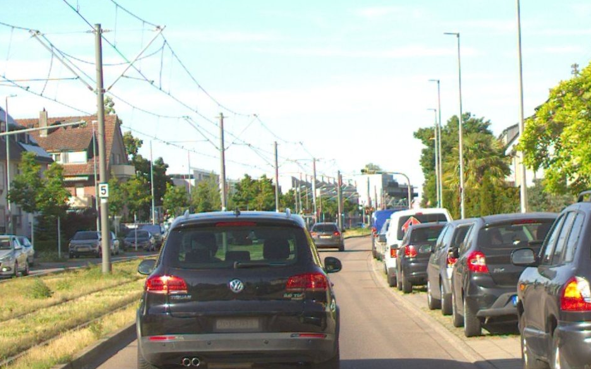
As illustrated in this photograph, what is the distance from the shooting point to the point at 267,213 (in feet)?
64.9

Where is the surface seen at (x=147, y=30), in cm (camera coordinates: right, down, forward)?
(-421, -436, 6181)

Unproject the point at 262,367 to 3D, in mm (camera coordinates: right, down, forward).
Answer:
(-284, 1562, 18602)

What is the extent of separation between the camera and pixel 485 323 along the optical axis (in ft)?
88.4

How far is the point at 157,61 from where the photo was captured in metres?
61.6

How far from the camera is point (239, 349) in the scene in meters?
18.5

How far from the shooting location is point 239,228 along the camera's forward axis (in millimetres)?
18966

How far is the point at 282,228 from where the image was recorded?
18.9m

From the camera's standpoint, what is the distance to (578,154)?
4789 cm

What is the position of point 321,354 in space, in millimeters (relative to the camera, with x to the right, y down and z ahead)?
(223, 1457, 18681)

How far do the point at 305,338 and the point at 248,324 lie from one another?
1.72ft

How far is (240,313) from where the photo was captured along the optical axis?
18.6 meters

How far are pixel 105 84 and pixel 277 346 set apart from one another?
142 feet

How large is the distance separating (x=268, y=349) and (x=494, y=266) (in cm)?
872

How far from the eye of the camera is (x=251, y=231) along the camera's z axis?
19.0 meters
